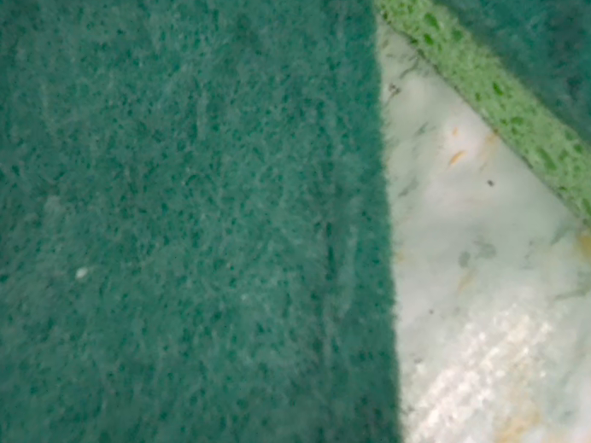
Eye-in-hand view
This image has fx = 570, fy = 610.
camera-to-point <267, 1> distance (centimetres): 9.6
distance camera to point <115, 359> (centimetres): 8.5
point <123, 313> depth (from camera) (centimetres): 8.7
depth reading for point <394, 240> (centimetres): 12.0
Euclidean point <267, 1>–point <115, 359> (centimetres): 6.0
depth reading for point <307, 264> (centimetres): 9.6
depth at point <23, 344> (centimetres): 8.2
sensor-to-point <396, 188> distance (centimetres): 12.1
